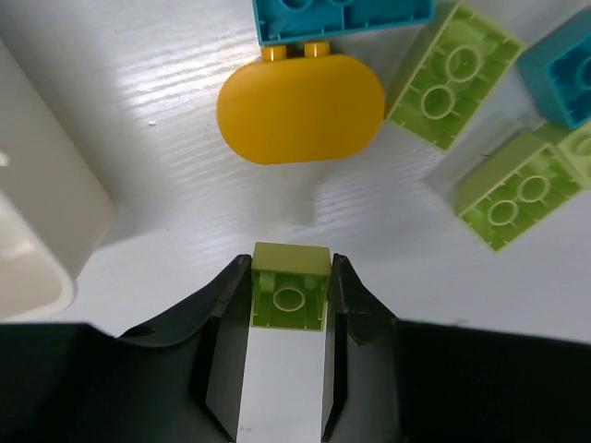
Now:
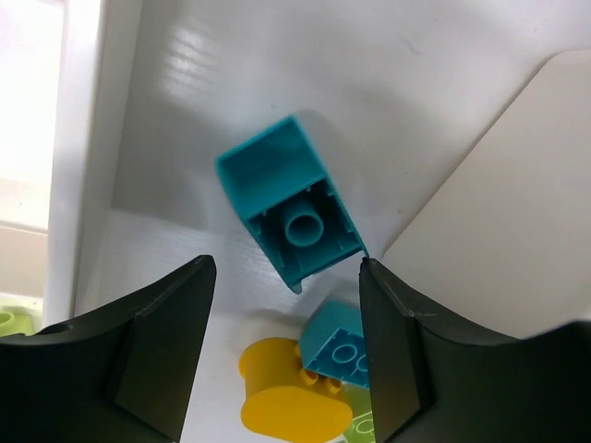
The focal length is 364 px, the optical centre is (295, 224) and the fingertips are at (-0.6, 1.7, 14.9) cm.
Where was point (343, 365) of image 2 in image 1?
[306, 10]
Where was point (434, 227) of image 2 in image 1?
out of view
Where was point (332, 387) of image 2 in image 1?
[315, 47]
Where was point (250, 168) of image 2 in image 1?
out of view
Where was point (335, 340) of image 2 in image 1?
out of view
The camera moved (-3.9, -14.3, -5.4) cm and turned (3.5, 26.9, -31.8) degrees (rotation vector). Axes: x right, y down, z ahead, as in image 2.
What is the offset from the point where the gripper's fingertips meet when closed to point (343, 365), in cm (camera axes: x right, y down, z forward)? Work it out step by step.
Same point in image 1: (306, 10)
Lens distortion: small
Without the rotation = (306, 10) rotated by (-3.5, -26.9, 31.8) degrees = (247, 25)
Parallax in y = 25 - 365 = -340 px
Pixels from centre = 25 - 224 = -199 px
Depth = (focal length * move down - pixels from centre * move ahead) / parallax = (364 * (-14.3) - (-199) * (-5.4)) / (-340) = (-5205.2 - 1074.6) / (-340) = -6279.8 / (-340) = 18.5 cm
Right of the camera = (x - centre x) * depth / focal length = (343 - 295) * 18.5 / 364 = 2.4 cm
Down from the camera = (y - centre y) * depth / focal length = (365 - 224) * 18.5 / 364 = 7.2 cm
From the fingertips = (right, down, depth) - fingertips = (2.4, 7.2, 18.5) - (-0.6, 1.7, 14.9) = (3.0, 5.5, 3.6) cm
If I closed now, would that point be between the fingertips? no
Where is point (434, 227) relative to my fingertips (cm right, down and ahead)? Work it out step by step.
Same point in image 1: out of view, so can't triangulate
Depth ~ 15.7 cm
Right of the camera = (x - centre x) * depth / focal length = (434 - 295) * 15.7 / 364 = 6.0 cm
Down from the camera = (y - centre y) * depth / focal length = (227 - 224) * 15.7 / 364 = 0.1 cm
From the fingertips = (right, down, depth) - fingertips = (6.0, 0.1, 15.7) - (-0.6, 1.7, 14.9) = (6.6, -1.6, 0.8) cm
If I closed now, would that point be between the fingertips? no
